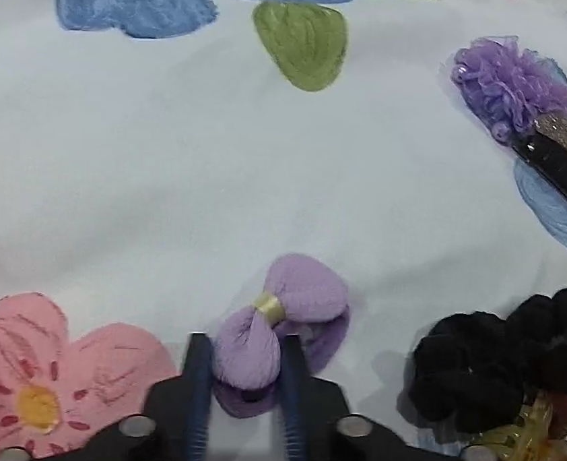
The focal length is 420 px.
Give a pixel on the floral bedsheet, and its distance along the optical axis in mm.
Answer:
[102,176], 139 mm

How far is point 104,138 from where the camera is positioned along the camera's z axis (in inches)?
5.72

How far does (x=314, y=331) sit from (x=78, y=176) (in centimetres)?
9.9

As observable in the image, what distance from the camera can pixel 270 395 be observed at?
11.9cm

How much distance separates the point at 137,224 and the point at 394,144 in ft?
0.371

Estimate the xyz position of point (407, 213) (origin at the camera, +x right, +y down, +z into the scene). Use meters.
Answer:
(0.050, -0.007, 0.161)

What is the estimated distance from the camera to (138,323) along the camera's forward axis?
12.3 centimetres

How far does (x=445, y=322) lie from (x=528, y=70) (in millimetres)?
164

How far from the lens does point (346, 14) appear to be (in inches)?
8.23

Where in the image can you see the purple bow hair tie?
[277, 321]

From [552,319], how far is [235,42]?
0.178 m

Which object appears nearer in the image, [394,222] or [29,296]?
[29,296]

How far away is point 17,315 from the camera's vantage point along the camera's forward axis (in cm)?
11.6

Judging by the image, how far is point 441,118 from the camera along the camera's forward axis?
196 mm

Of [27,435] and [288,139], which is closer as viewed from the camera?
[27,435]

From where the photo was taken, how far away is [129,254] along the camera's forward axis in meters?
0.131

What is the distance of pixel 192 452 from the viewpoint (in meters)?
0.074

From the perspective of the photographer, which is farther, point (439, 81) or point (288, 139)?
point (439, 81)

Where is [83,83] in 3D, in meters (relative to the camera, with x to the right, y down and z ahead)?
(-0.083, -0.063, 0.153)
